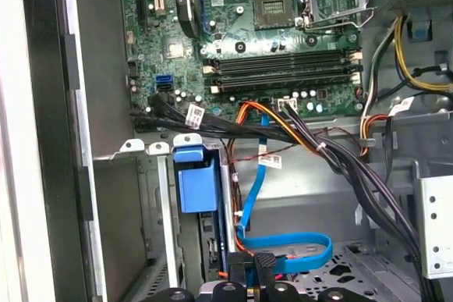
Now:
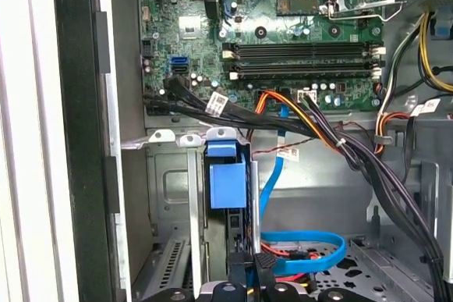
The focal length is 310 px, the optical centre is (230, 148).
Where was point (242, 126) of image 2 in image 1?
[223, 137]
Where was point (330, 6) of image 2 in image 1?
[305, 17]
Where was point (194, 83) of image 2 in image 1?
[178, 99]
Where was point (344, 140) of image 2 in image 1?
[324, 143]
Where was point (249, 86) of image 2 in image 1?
[232, 98]
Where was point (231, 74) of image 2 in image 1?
[212, 88]
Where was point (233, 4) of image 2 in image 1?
[211, 22]
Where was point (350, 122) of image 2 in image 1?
[334, 128]
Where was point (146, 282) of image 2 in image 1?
[134, 294]
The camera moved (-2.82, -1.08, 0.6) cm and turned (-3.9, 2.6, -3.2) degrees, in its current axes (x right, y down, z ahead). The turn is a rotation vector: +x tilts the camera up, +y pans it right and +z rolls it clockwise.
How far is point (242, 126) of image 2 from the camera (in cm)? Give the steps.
Same point in image 1: (223, 137)
Lens distortion: small
Without the rotation = (223, 137) rotated by (3.9, -2.6, 3.2) degrees = (210, 115)
Shift in x = 210 − 242 = -32 px
Pixels from centre = 210 − 230 = -20 px
Depth = (focal length × move right − pixels from centre × move ahead) / shift = (310 × (-2.82) − (-20) × 0.6) / (-32) = (-874.2 − (-12)) / (-32) = -862.2 / (-32) = 26.9 cm
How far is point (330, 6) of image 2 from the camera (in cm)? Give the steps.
Same point in image 1: (305, 17)
Lens distortion: small
Without the rotation = (305, 17) rotated by (3.9, -2.6, 3.2) degrees = (300, -3)
Shift in x = 300 − 330 = -30 px
Pixels from centre = 300 − 230 = 70 px
Depth = (focal length × move right − pixels from centre × move ahead) / shift = (310 × (-2.82) − 70 × 0.6) / (-30) = (-874.2 − 42) / (-30) = -916.2 / (-30) = 30.5 cm
